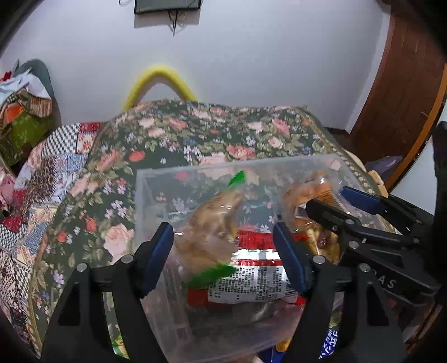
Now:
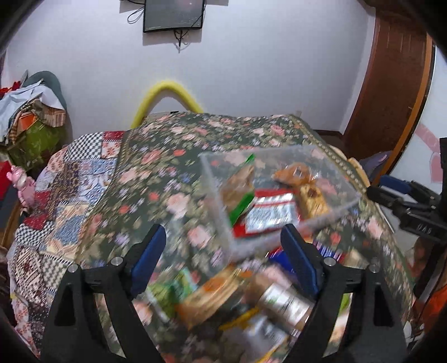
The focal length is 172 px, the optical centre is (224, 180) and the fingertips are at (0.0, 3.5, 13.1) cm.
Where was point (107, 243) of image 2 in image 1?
[50, 275]
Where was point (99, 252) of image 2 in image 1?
[45, 283]
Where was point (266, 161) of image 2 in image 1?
[262, 173]
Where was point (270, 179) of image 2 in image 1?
[264, 205]
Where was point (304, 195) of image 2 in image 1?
[312, 243]
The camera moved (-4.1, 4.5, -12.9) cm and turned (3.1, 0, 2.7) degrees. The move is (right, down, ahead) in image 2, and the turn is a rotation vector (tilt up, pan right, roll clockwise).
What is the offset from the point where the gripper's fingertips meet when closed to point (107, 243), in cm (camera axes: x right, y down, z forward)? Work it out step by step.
Same point in image 1: (50, 275)
Lens distortion: too large to triangulate
Depth ≈ 23.8 cm
Right of the camera ≈ -20.7 cm
Down from the camera ≈ 11.3 cm
From the fingertips = (right, down, depth) - fingertips = (-20.7, 11.3, 23.8) - (0.0, 3.5, 13.1) = (-20.7, 7.8, 10.7) cm
Between the fingers? no
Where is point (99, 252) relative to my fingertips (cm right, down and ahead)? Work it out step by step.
Same point in image 1: (45, 283)
Lens distortion: too large to triangulate
Depth ≈ 22.8 cm
Right of the camera ≈ -22.3 cm
Down from the camera ≈ 13.0 cm
From the fingertips = (right, down, depth) - fingertips = (-22.3, 13.0, 22.8) - (0.0, 3.5, 13.1) = (-22.3, 9.5, 9.7) cm
Between the fingers? no
